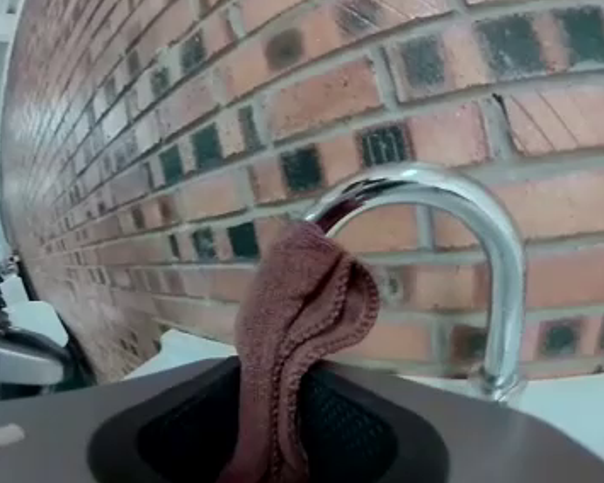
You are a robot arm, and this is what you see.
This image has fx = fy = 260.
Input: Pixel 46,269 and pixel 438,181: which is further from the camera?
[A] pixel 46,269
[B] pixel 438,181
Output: [A] pixel 46,269
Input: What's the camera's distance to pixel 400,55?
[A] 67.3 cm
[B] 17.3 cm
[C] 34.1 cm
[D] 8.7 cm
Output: [B] 17.3 cm
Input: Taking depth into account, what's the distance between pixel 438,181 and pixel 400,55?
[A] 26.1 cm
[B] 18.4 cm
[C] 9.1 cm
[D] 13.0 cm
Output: [D] 13.0 cm
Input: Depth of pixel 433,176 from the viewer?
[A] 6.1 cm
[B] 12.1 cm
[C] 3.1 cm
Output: [B] 12.1 cm
